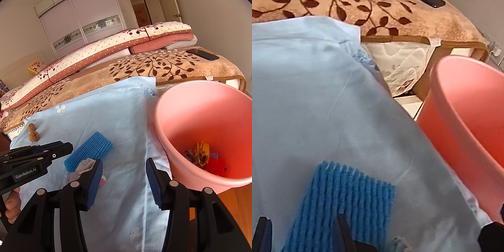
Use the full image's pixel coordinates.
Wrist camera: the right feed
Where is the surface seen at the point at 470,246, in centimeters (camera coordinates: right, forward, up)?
(7.3, 17.8, -8.3)

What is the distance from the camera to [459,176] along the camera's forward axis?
22.8 cm

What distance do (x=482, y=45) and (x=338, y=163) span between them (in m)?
0.527

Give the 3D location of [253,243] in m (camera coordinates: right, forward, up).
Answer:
(-0.044, 0.086, -0.044)

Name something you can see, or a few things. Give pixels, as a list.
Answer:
- blue foam net (335,234)

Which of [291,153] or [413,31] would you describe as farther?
[413,31]

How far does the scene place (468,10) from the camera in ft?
4.470

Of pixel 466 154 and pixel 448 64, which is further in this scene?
pixel 448 64

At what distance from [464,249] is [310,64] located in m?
0.214

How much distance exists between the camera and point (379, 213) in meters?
0.163

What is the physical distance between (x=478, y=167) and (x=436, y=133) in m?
0.054

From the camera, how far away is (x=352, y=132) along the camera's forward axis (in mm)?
218

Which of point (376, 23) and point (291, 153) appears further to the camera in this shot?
point (376, 23)

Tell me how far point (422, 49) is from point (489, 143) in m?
0.239

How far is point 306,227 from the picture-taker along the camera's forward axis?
0.140 meters

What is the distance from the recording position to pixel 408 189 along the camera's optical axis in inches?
7.87

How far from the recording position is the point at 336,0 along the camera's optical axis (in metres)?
0.383

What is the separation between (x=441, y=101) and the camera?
237 mm
